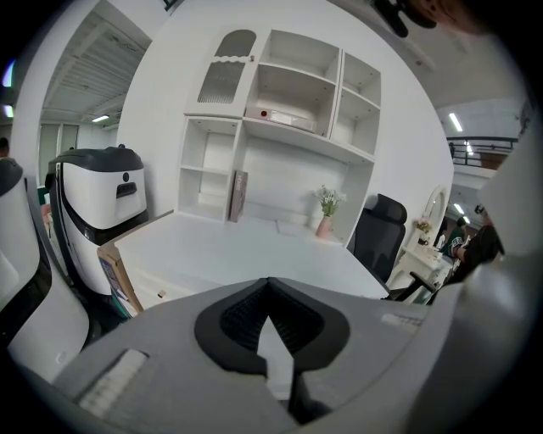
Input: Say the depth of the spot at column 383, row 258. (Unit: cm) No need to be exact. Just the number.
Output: 82
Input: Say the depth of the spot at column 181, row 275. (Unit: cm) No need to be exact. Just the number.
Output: 29
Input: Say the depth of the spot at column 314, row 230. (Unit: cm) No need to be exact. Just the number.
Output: 83
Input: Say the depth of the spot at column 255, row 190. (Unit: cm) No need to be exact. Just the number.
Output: 83
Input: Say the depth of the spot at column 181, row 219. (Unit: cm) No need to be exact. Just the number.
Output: 57
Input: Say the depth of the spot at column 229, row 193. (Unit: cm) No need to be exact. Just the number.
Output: 61
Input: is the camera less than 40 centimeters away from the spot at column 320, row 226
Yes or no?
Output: no
